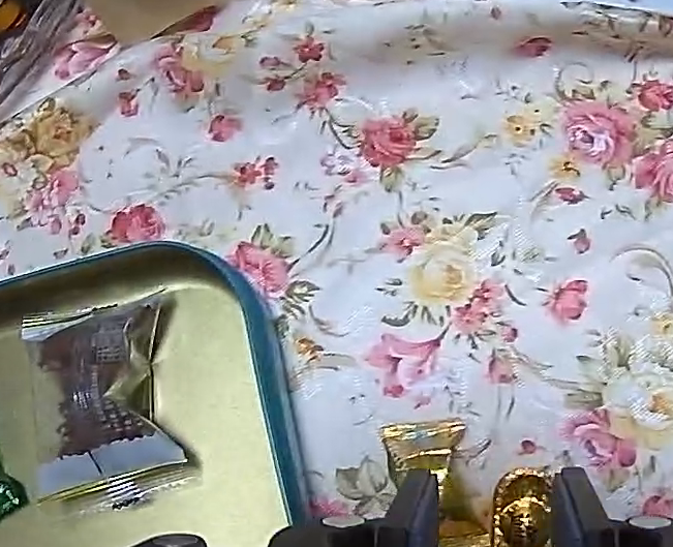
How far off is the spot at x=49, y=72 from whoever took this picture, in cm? Somewhere near 33.1 cm.
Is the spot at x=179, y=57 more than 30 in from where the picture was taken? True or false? False.
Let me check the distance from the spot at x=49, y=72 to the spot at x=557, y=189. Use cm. It's about 23.1 cm.
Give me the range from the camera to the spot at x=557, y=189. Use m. Approximately 0.279 m.
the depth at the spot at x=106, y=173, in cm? It's about 32.1 cm away.
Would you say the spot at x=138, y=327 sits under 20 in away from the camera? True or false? True.
